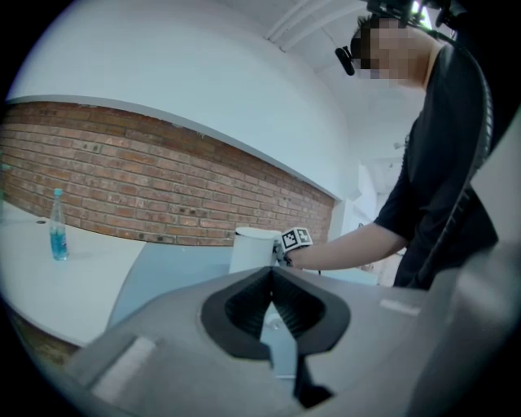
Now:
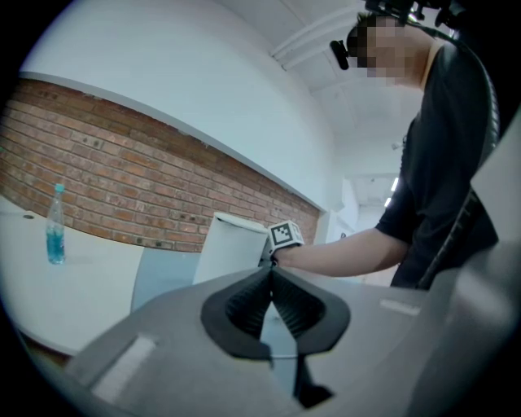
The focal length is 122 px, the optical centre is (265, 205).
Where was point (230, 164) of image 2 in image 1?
[230, 152]
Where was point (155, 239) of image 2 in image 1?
[157, 234]
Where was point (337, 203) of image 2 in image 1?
[353, 191]
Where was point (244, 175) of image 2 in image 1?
[246, 164]
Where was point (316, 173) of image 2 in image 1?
[328, 158]
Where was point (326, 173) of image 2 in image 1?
[340, 159]
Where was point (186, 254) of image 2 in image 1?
[186, 248]
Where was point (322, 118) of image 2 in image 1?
[331, 100]
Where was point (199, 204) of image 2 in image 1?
[199, 197]
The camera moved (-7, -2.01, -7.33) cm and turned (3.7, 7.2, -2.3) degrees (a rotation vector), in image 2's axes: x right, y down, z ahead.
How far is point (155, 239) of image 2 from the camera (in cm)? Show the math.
In image 1: (157, 234)
Lens distortion: too large to triangulate
Depth by eye ≈ 51.3 cm
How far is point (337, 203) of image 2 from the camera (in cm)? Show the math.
In image 1: (353, 191)
Lens distortion: too large to triangulate
Depth by eye ≈ 179.9 cm
